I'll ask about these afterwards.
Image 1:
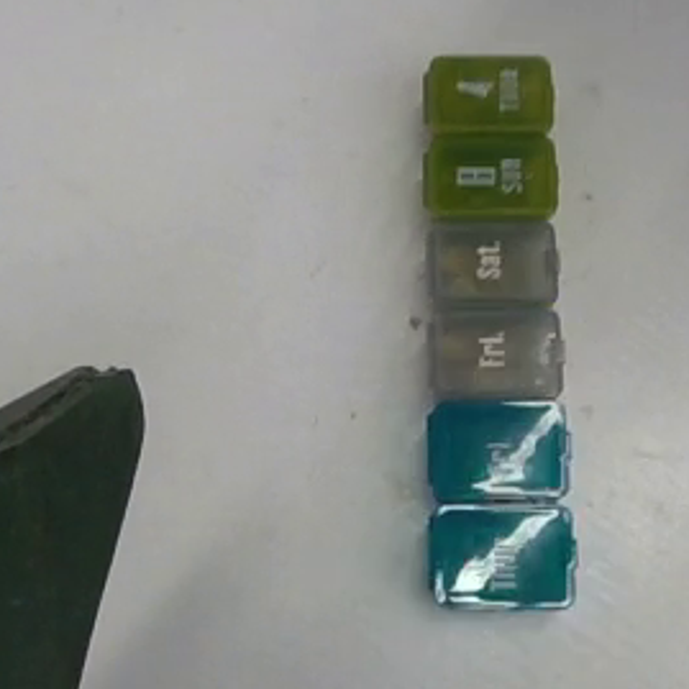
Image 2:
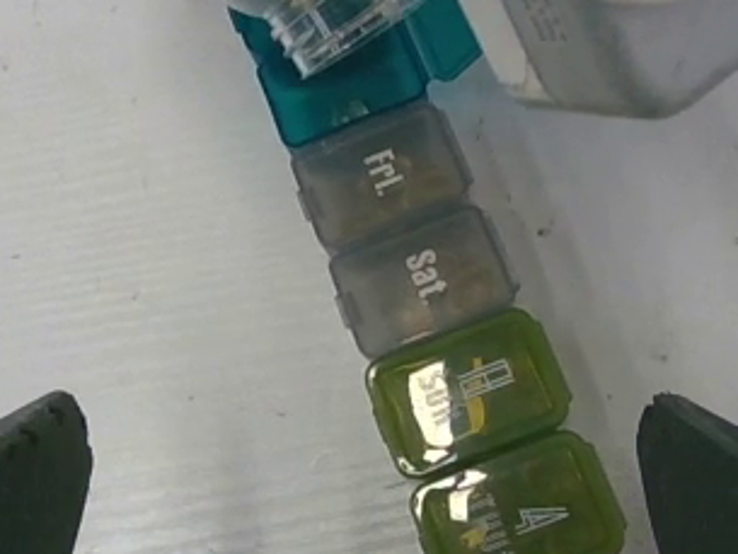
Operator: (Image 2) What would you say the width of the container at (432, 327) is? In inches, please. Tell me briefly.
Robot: The container at (432, 327) measures 1 inch across.
